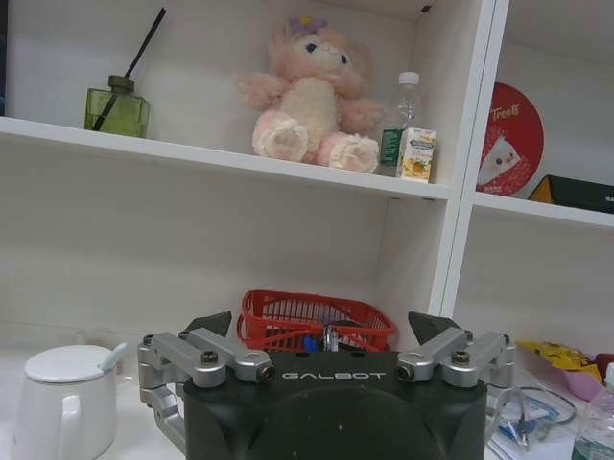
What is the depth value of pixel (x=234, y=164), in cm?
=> Approximately 45.8 centimeters.
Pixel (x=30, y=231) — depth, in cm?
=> Approximately 65.2 centimeters.
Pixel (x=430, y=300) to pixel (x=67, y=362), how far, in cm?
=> Approximately 43.6 centimeters.
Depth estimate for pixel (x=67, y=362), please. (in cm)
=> Approximately 37.4 centimeters.
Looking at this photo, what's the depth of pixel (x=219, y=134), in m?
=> Approximately 0.674 meters.
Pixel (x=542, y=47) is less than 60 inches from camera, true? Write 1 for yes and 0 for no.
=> 1
